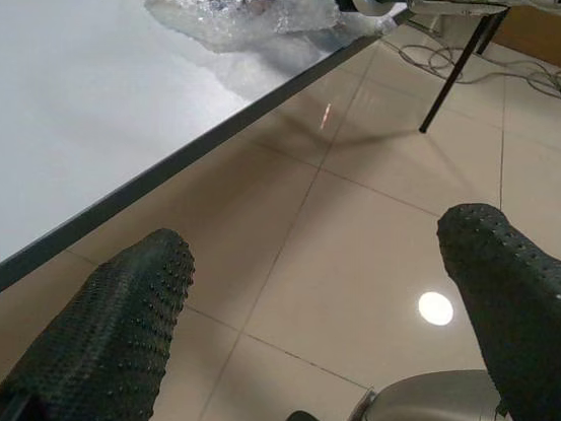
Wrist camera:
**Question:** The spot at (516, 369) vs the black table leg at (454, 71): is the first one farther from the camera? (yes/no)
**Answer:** no

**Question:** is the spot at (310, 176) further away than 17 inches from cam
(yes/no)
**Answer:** yes

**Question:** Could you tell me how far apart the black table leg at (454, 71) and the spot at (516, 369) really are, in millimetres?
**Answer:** ~1219 millimetres

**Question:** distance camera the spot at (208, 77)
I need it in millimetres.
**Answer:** 248 millimetres from the camera.

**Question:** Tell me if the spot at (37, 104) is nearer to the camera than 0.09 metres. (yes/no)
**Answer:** no

